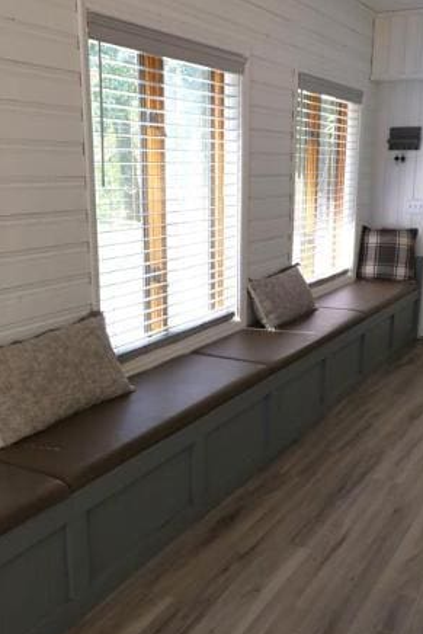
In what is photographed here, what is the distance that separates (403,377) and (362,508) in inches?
87.2

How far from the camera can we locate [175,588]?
2.50 metres

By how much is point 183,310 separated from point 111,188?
882 millimetres

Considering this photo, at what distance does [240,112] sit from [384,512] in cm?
225

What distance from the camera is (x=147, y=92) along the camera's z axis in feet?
10.9

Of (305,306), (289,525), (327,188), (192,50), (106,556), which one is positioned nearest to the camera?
(106,556)

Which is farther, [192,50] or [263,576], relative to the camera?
[192,50]

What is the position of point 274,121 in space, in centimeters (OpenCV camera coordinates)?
(38, -116, 441)

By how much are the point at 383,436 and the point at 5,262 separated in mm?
2401

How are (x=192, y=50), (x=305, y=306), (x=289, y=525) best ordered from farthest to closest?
(x=305, y=306) > (x=192, y=50) > (x=289, y=525)

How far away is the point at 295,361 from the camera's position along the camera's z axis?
12.3 feet

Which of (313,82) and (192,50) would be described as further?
(313,82)

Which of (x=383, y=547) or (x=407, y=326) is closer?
(x=383, y=547)

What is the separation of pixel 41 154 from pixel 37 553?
1433 millimetres

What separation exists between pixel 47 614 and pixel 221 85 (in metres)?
2.85

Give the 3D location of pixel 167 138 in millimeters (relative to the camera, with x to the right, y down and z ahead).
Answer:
(-207, -835, 3466)

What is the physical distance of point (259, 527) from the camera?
9.68ft

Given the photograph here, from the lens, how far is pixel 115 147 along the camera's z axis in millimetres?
3085

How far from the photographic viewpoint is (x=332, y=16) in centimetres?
516

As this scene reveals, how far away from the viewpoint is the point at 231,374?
3.25 m

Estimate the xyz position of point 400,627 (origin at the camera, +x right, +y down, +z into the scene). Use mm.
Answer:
(636, 1042, 2279)

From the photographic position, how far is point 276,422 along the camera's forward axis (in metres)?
3.62

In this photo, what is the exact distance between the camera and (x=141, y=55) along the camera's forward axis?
10.8ft
